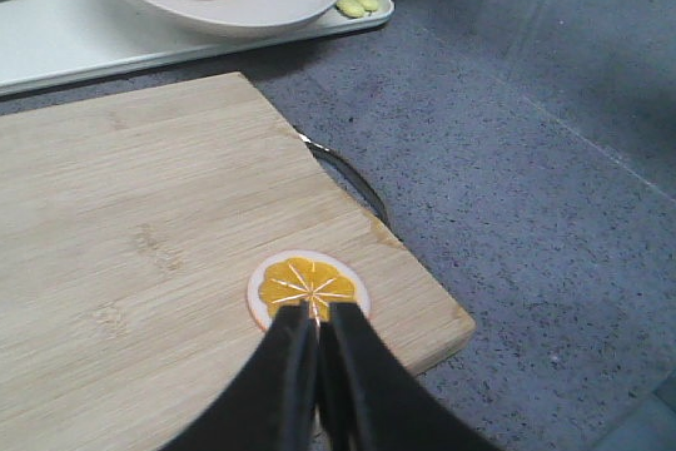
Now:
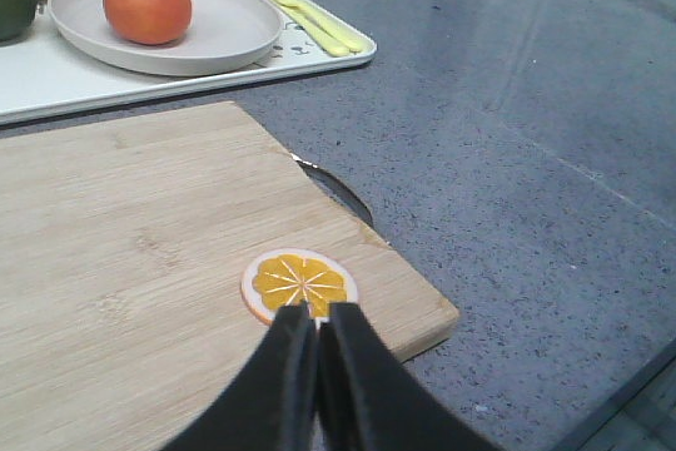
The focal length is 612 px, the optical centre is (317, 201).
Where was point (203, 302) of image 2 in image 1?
[206, 312]
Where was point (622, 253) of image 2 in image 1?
[647, 250]
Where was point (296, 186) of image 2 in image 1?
[305, 174]
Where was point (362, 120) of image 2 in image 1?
[376, 93]
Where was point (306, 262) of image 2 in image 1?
[315, 266]
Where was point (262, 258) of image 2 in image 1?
[269, 262]
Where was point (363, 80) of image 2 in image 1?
[378, 44]
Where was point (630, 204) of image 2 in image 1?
[657, 192]
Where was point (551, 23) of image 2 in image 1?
out of view
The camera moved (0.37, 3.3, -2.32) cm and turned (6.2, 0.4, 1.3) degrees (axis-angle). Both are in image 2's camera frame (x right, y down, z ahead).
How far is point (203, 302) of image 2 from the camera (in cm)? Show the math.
Match in image 1: (206, 312)
Lens distortion: small
Corrected for the turn = (206, 312) rotated by (-6.2, -0.4, -1.3) degrees = (202, 385)
Shift in y = 385 − 302 = 83 px
Pixels from centre = 385 − 201 = 184 px
Depth = (focal length × move down − pixels from centre × move ahead) ÷ shift = (612 × 3.3 − 184 × (-2.32)) ÷ 83 = (2019.6 − (-426.88)) ÷ 83 = 2446.48 ÷ 83 = 29.5 cm
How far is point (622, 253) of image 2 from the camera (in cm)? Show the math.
Match in image 1: (647, 250)
Lens distortion: small
Corrected for the turn = (647, 250) rotated by (-6.2, -0.4, -1.3) degrees = (648, 310)
Shift in y = 310 − 253 = 57 px
Pixels from centre = 310 − 201 = 109 px
Depth = (focal length × move down − pixels from centre × move ahead) ÷ shift = (612 × 3.3 − 109 × (-2.32)) ÷ 57 = (2019.6 − (-252.88)) ÷ 57 = 2272.48 ÷ 57 = 39.9 cm
